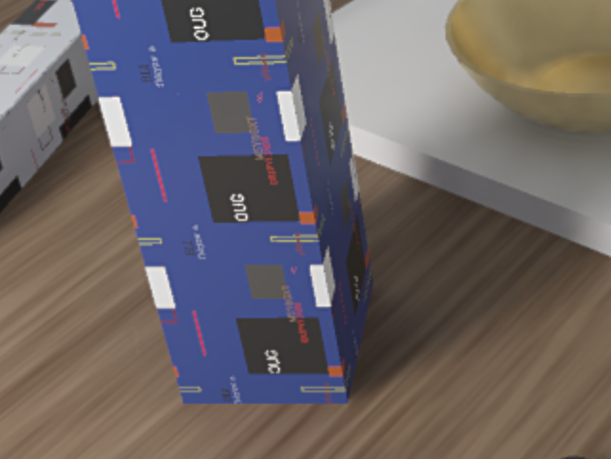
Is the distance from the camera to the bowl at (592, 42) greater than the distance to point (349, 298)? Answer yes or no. yes
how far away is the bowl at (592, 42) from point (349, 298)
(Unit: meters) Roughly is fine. 0.23 metres
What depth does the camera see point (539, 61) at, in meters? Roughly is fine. 0.70 metres
